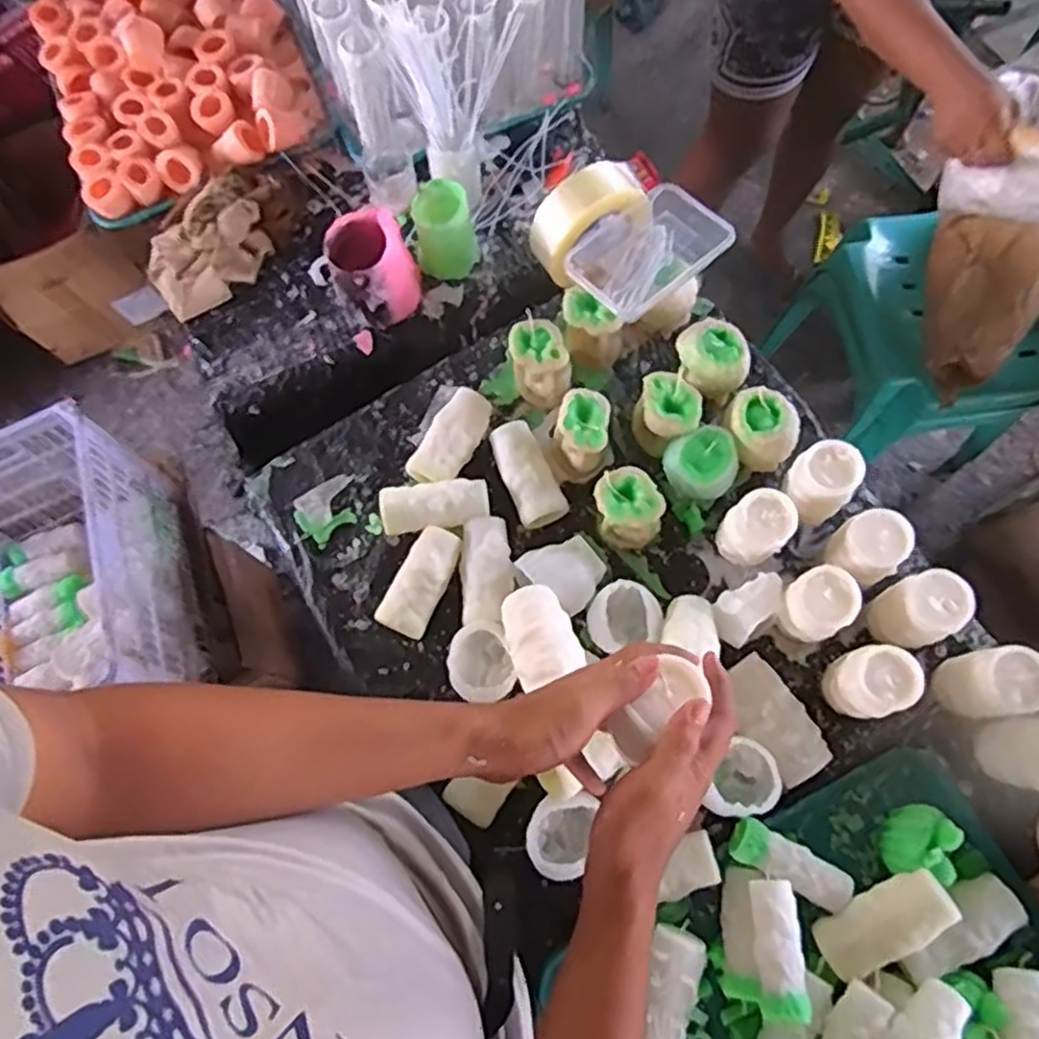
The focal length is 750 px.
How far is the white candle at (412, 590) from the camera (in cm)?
78.4
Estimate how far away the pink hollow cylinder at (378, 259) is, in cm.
86.2
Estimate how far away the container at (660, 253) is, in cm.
80.8
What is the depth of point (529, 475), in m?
0.79
